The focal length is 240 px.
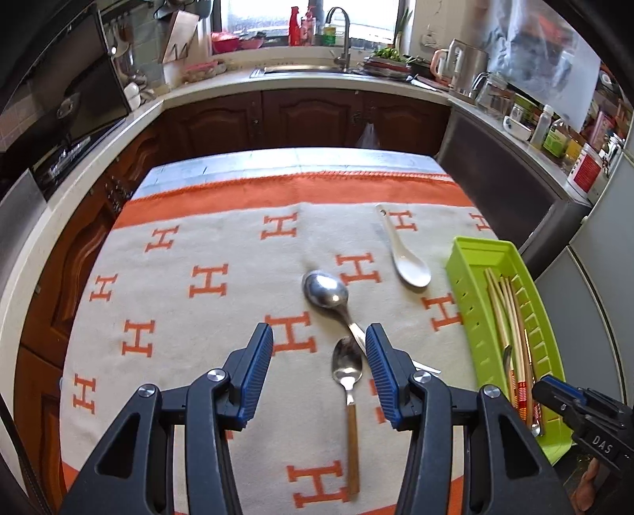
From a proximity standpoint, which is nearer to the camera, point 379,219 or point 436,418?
point 436,418

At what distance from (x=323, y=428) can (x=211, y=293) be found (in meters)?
0.180

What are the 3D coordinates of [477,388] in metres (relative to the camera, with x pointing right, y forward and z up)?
(0.170, 0.193, -0.126)

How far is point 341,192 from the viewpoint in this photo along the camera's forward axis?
369 millimetres

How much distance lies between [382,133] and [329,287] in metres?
0.831

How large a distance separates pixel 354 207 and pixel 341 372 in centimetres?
23.6

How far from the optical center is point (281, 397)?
0.630 feet

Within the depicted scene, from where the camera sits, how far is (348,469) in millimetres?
153

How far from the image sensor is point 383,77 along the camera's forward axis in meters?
0.773

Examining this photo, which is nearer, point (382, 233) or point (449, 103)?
point (382, 233)

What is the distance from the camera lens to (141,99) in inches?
21.98

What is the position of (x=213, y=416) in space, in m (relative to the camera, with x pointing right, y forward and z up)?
(-0.030, 0.057, -0.043)

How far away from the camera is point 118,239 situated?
0.965ft

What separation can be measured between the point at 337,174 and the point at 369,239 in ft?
0.504

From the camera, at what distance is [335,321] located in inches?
9.46

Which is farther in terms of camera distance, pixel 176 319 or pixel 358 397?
pixel 176 319

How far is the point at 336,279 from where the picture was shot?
26.2cm

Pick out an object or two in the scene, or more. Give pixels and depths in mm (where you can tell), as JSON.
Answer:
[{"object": "green utensil tray", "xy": [472, 285], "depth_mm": 223}, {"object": "large metal spoon", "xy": [327, 293], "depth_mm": 248}, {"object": "sink", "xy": [313, 69]}, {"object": "wooden-handled spoon", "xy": [349, 380], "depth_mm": 201}, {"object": "white ceramic spoon", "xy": [408, 258], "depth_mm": 289}]
